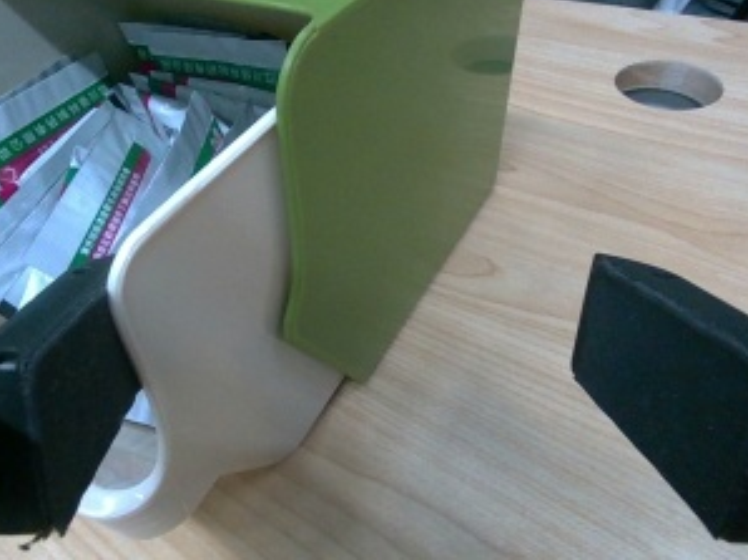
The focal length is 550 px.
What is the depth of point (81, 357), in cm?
7.1
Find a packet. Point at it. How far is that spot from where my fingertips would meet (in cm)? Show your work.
Where the fingertips would meet: at (348, 290), depth ≈ 11.2 cm
Packet: at (222, 56), depth ≈ 18.4 cm
Forward = object depth − fingertip depth = 18.4 − 11.2 = 7.2 cm
Right of the fingertips ≈ -3.7 cm
Down from the fingertips ≈ -7.4 cm
Straight-line distance = √(forward² + right² + down²) = √(7.2² + (-3.7)² + (-7.4)²) = 11.0 cm
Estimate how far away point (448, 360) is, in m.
0.194
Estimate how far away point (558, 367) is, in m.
0.186
